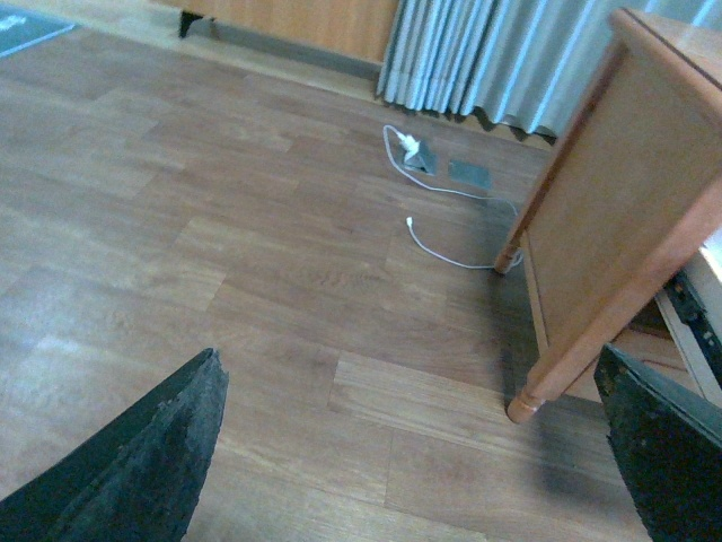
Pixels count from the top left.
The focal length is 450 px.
> Estimate the camera's range to the spot at (424, 111). (in m)
1.56
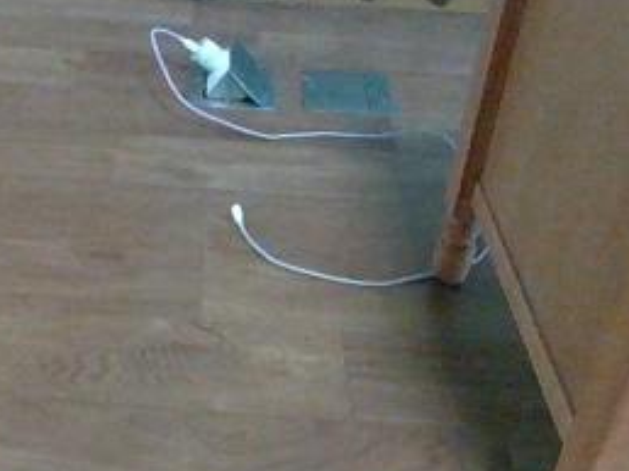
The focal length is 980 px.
> Estimate the camera's range to the spot at (574, 218). (in m)
0.69
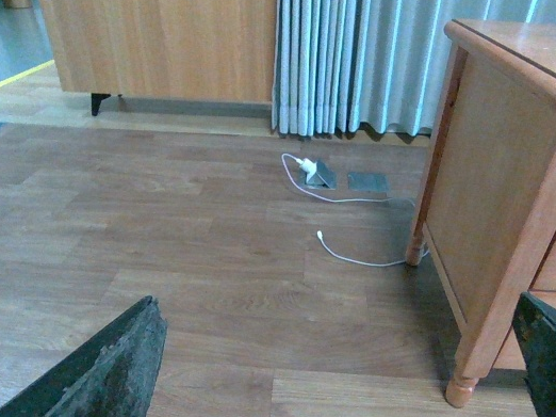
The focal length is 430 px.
> Estimate the camera's range to the floor located at (218, 256). (in m)
1.00
